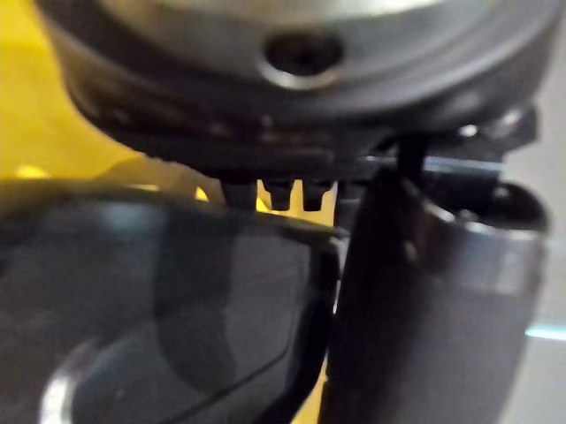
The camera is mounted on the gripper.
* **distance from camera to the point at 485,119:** 5.0 centimeters
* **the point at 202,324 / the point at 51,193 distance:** 5.8 centimeters
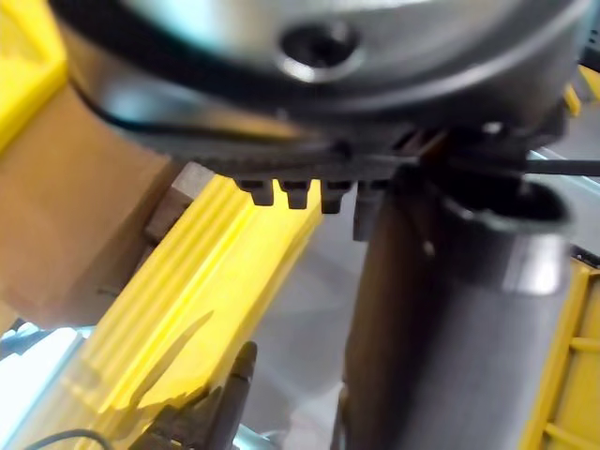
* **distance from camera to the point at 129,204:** 48.3 centimeters
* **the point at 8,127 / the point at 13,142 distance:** 2.7 centimeters
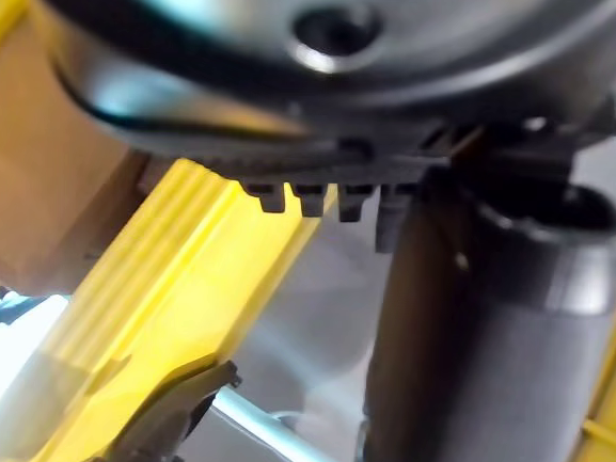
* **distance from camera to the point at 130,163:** 48.3 centimeters
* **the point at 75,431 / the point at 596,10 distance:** 33.7 centimeters
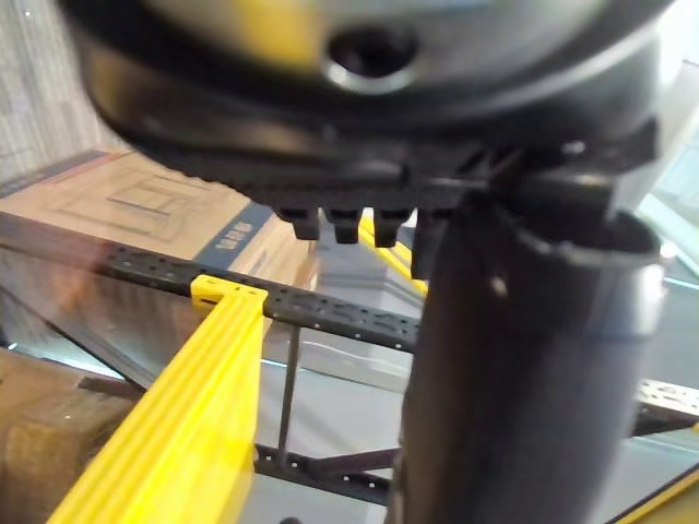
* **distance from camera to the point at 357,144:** 4.8 centimeters
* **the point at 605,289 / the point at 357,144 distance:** 3.9 centimeters
